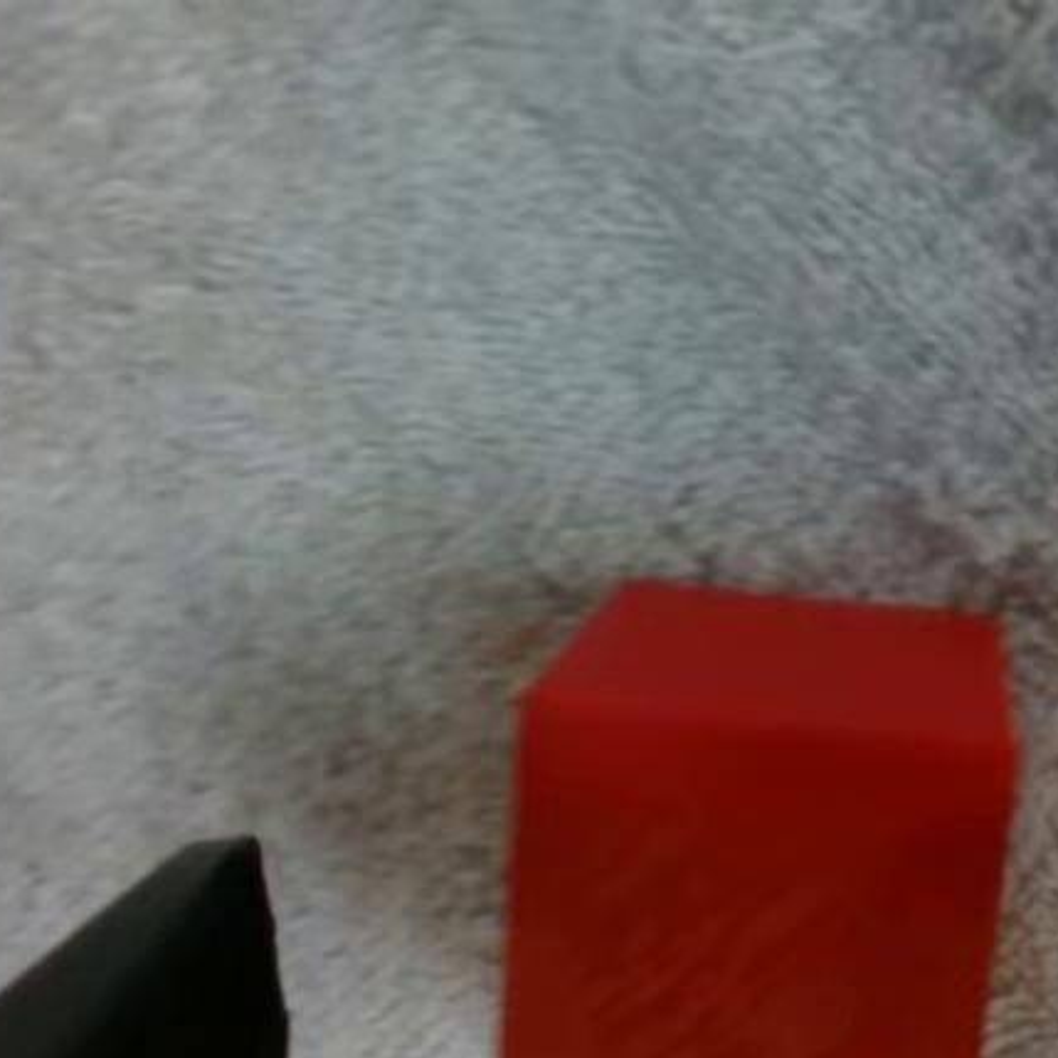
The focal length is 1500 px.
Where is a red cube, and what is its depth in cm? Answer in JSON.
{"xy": [768, 783], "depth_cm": 11.8}
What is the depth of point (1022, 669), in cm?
15.2
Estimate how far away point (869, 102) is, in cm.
14.1
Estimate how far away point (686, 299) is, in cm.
15.0
